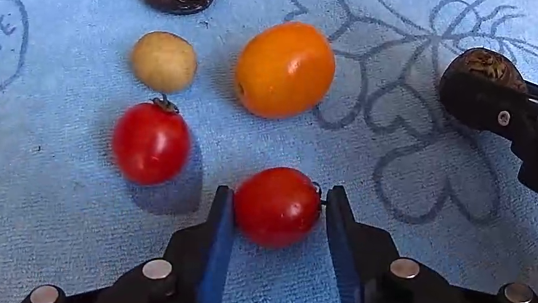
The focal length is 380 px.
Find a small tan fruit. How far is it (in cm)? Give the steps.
Pixel: (163, 59)
Opposite edges: (152, 89), (174, 34)
Span in the image = √((174 − 152)² + (89 − 34)²) = 59 px
True span ≈ 2.4 cm
Distance = focal length × true span ÷ span in the image = 380 × 2.4 ÷ 59 = 15.5 cm
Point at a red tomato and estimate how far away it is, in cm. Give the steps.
Pixel: (276, 207)
Opposite edges: (247, 235), (306, 176)
Span in the image = √((306 − 247)² + (235 − 176)²) = 83 px
True span ≈ 2.7 cm
Distance = focal length × true span ÷ span in the image = 380 × 2.7 ÷ 83 = 12.4 cm
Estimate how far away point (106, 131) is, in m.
0.144
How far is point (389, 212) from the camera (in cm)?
13.8
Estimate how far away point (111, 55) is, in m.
0.168
